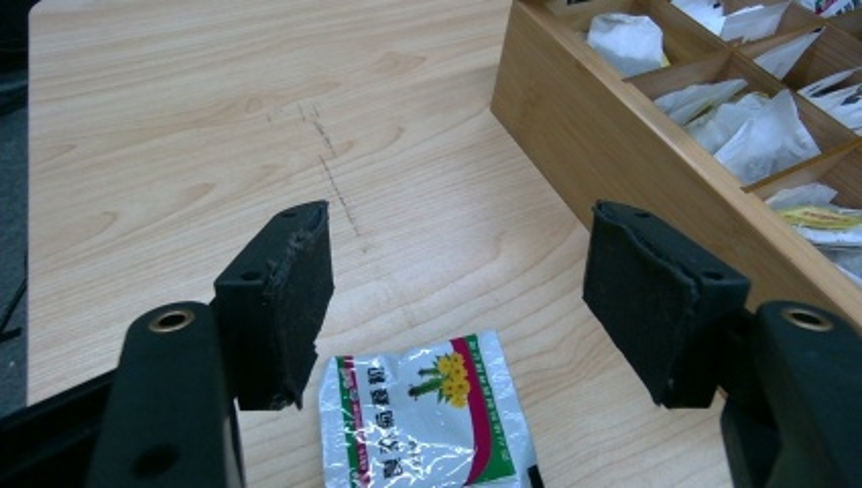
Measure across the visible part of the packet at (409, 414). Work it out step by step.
Actual size ≈ 8.0 cm
Endpoints: (322, 420), (519, 408)
Apparent size = sqrt((519 - 322)^2 + (420 - 408)^2) = 197 px
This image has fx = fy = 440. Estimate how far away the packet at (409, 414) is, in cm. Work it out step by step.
Distance from the camera = focal length * actual size / apparent size = 440 * 8.0 / 197 = 17.9 cm
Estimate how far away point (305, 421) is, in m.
0.18
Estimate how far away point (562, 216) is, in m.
0.25
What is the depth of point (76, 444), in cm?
6.3
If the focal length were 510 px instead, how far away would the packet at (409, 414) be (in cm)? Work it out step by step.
Distance from the camera = focal length * actual size / apparent size = 510 * 8.0 / 197 = 20.7 cm
